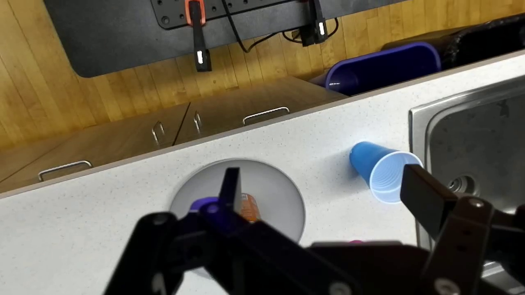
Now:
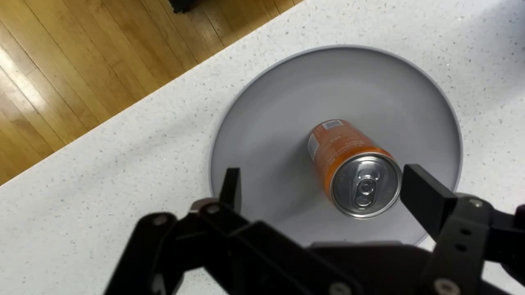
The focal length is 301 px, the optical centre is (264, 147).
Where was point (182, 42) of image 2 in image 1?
[147, 70]
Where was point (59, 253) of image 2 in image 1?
[51, 242]
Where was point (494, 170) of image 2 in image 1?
[322, 233]
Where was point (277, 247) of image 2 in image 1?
on the gripper
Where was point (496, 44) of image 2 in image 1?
[330, 172]
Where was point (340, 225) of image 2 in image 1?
hidden
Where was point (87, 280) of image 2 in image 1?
[65, 263]
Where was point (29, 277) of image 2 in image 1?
[23, 255]
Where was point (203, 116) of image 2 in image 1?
[172, 177]
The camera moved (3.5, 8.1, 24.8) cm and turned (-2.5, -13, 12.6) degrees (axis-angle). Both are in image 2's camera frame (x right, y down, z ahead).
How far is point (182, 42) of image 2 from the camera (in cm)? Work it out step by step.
Same point in image 1: (147, 70)
Lens distortion: small
Corrected for the turn = (147, 70) rotated by (2.5, 13, -12.6) degrees = (205, 80)
Parallax in y = 80 - 42 = 38 px
Pixels from centre = 80 - 147 = -67 px
Depth = (focal length · move down - pixels from centre · move ahead) / parallax = (301 · 8.1 - (-67) · 24.8) / 38 = (2438.1 - (-1661.6)) / 38 = 4099.7 / 38 = 107.9 cm
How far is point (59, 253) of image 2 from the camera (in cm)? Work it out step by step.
Same point in image 1: (51, 242)
Lens distortion: small
Corrected for the turn = (51, 242) rotated by (2.5, 13, -12.6) degrees = (163, 250)
Parallax in x = 163 - 59 = 104 px
Pixels from centre = 163 - 264 = -101 px
Depth = (focal length · move right - pixels from centre · move ahead) / parallax = (301 · 3.5 - (-101) · 24.8) / 104 = (1053.5 - (-2504.8)) / 104 = 3558.3 / 104 = 34.2 cm
